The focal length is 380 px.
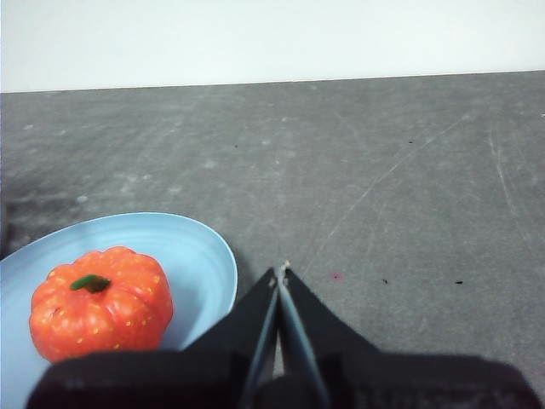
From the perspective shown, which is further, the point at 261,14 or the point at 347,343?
the point at 261,14

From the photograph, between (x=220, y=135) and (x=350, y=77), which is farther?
(x=350, y=77)

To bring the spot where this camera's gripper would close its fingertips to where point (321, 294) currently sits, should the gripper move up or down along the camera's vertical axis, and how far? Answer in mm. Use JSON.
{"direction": "down", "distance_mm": 41}

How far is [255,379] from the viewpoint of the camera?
0.08m

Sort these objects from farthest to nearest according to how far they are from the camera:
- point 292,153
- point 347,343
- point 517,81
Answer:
point 517,81 > point 292,153 > point 347,343

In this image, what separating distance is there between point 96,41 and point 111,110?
17.7 cm

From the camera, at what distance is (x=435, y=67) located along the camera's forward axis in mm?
700

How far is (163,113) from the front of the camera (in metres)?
0.64

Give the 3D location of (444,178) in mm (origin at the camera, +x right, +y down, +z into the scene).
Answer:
(172, -26, 402)

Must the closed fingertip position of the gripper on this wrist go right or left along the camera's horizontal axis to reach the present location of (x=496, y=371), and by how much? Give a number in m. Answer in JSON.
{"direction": "right", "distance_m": 0.031}

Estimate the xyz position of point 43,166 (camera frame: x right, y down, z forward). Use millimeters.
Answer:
(-305, -48, 499)

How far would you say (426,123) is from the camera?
525 mm

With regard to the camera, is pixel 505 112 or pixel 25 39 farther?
pixel 25 39

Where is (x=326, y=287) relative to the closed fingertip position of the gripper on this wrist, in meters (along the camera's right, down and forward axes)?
(0.036, 0.038, 0.155)

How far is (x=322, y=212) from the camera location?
0.37m

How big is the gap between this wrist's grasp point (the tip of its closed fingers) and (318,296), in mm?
158

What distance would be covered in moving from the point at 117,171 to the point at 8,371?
27.2cm

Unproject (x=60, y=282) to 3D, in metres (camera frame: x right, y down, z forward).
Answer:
(-0.129, 0.047, 0.228)

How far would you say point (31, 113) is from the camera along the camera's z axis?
2.250 feet

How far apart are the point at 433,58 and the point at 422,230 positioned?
0.48 m

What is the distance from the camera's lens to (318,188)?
0.41 metres

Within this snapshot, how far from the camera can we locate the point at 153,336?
0.737 ft

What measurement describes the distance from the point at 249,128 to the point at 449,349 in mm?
405

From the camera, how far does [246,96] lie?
26.90 inches

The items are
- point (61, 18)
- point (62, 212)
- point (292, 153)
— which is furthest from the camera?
point (61, 18)

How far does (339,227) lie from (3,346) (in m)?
0.27
